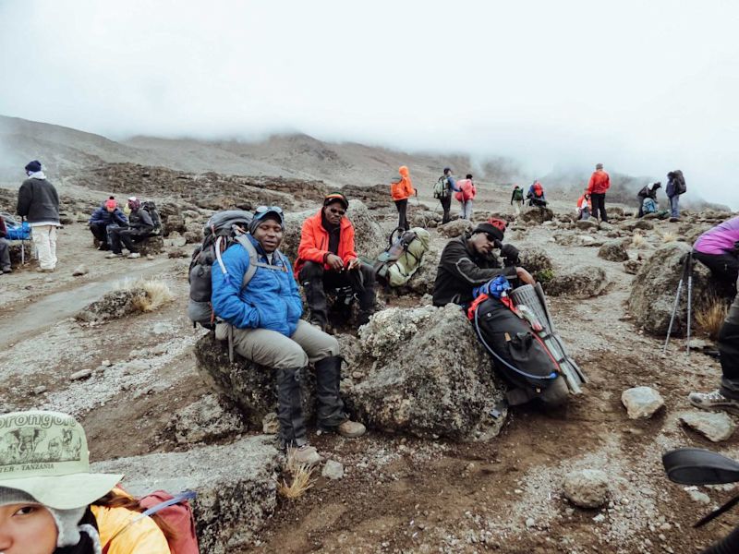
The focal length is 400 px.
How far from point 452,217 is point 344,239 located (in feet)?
48.0

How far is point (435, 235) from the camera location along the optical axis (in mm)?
14633

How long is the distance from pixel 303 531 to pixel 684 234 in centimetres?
1529

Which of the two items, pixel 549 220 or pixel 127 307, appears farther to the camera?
pixel 549 220

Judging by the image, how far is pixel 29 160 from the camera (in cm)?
4525

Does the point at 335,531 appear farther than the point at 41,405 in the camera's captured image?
No

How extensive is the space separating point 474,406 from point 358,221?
19.2 feet

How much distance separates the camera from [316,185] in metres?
41.3

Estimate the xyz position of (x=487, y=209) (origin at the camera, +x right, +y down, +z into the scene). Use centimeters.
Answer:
(1097, -633, 3762)

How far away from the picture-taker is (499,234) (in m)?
5.00

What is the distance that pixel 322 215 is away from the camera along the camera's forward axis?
5730mm

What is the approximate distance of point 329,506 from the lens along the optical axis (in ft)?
10.2

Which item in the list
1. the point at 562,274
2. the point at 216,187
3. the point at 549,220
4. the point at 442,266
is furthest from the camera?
the point at 216,187

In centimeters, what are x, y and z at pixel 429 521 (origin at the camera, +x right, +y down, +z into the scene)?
(43, 176, 290)

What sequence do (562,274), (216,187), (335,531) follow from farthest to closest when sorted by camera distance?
(216,187), (562,274), (335,531)

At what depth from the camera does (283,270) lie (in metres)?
4.13

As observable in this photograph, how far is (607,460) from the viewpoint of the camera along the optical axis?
3406 millimetres

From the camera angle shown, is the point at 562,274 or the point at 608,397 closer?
the point at 608,397

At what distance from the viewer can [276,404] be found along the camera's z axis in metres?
4.04

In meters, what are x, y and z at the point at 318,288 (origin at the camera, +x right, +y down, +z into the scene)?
(-0.69, 0.16, 5.44)

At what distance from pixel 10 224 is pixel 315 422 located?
14.8 m

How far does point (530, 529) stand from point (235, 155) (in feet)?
272

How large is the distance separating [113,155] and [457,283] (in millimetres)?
69688
